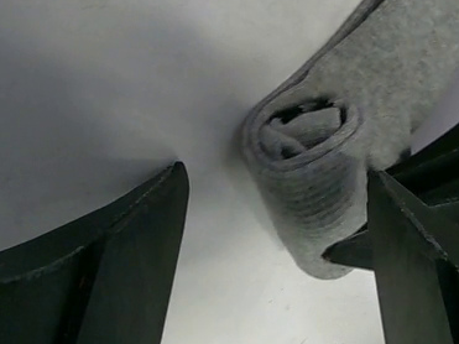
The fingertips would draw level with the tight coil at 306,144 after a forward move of 0.6 in.
